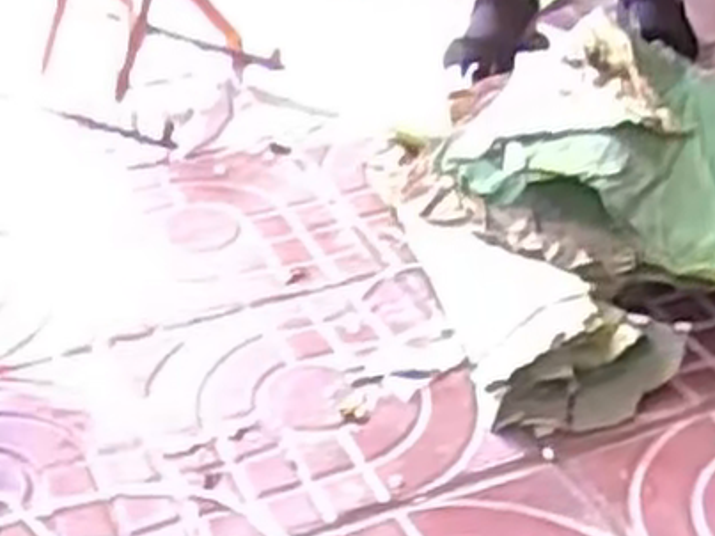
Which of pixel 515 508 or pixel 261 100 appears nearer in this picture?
pixel 515 508

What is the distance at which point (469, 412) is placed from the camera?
1.175 metres

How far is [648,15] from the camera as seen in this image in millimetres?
1743

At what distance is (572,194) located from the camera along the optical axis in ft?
4.121

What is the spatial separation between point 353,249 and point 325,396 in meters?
0.266

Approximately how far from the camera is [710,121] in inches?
56.03

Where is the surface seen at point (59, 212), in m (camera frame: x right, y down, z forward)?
(-0.325, -0.061, 1.447)

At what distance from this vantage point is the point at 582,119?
1.334 m

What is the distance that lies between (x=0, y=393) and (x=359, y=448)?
33.0cm

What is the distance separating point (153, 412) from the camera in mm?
1160

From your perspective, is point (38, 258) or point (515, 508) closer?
point (515, 508)

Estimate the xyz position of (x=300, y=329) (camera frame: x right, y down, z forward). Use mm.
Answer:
(-54, 59, 1269)

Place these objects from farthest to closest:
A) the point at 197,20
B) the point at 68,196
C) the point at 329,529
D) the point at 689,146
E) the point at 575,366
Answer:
the point at 197,20 → the point at 68,196 → the point at 689,146 → the point at 575,366 → the point at 329,529

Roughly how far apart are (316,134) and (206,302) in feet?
1.141

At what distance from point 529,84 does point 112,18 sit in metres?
0.674

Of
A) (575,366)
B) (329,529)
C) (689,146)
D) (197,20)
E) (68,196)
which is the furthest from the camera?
(197,20)

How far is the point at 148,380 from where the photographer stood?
1.196 m

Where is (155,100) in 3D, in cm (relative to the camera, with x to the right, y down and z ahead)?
(-25.7, -21.2, 169.7)

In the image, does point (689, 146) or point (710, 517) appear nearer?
point (710, 517)

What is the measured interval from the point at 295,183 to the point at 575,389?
464 mm

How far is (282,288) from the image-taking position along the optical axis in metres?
1.336

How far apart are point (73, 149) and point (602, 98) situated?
626 mm

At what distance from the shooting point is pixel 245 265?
137.2 centimetres
